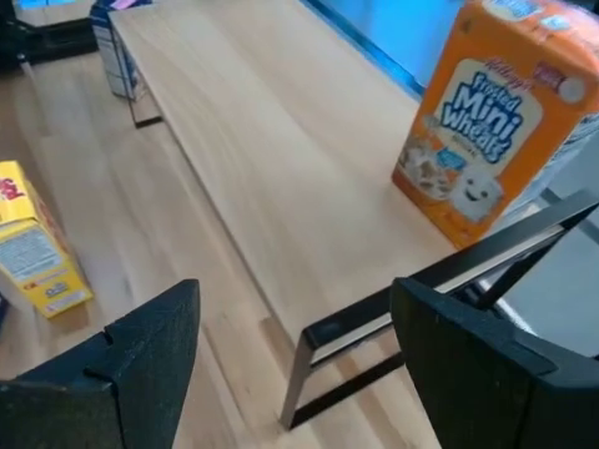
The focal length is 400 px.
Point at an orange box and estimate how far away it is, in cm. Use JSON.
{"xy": [542, 69], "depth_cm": 16.8}
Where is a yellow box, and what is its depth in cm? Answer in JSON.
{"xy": [18, 231], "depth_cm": 27.7}
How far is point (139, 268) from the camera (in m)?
0.401
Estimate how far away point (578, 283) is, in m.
1.401
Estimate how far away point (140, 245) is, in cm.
41.7
